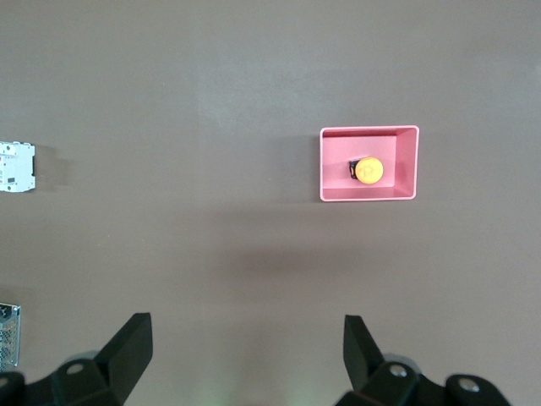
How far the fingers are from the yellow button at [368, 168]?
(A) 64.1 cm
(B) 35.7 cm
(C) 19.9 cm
(B)
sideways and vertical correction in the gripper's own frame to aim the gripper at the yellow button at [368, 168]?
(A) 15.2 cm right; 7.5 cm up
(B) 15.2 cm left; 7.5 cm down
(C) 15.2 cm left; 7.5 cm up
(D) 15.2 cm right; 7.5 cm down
(A)
